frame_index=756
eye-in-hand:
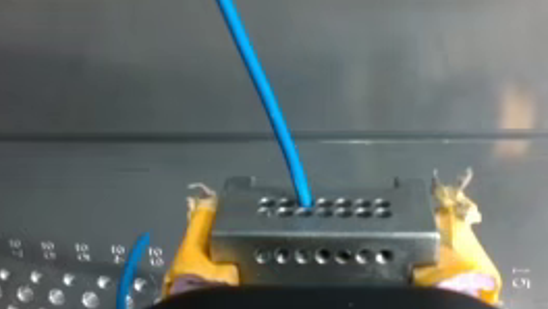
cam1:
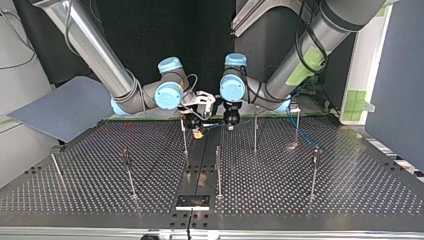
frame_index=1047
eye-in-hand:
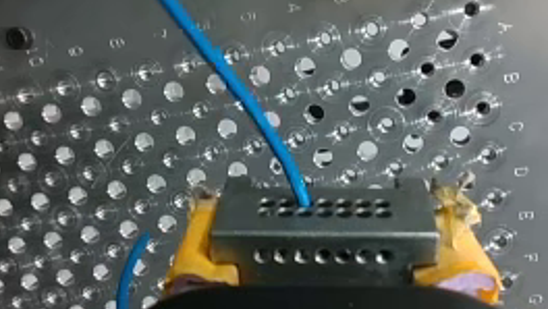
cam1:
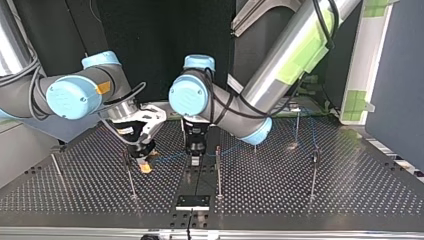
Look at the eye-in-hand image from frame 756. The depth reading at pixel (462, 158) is 23 cm.
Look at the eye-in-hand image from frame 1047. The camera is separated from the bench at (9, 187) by 31 cm.
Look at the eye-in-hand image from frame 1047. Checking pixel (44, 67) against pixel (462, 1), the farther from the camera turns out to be pixel (44, 67).
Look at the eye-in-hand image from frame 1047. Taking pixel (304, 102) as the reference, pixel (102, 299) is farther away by 5 cm.
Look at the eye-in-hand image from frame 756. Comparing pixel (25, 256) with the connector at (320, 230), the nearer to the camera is the connector at (320, 230).
